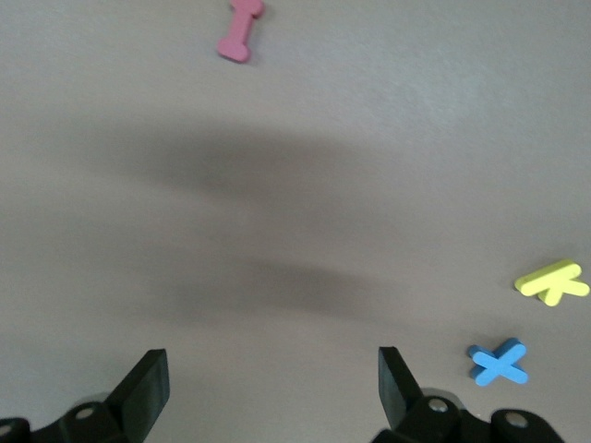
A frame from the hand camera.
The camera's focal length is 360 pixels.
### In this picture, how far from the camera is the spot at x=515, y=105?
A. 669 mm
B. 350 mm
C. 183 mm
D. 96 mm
C. 183 mm

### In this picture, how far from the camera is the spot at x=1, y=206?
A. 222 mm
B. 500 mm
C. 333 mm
A. 222 mm

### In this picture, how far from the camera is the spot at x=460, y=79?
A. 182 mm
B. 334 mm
A. 182 mm

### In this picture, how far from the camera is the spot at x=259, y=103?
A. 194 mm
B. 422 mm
A. 194 mm

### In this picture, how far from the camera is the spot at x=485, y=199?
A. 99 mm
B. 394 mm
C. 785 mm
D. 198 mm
D. 198 mm

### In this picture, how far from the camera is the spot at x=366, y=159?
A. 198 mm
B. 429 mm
A. 198 mm

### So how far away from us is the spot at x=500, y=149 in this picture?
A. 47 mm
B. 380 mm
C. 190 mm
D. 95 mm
C. 190 mm

